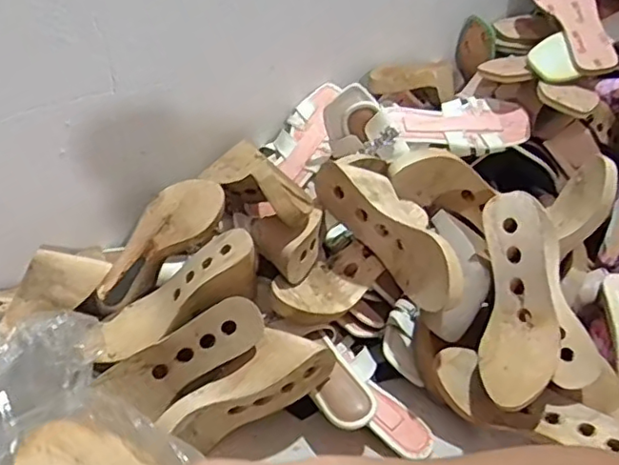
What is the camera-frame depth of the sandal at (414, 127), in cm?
87.6
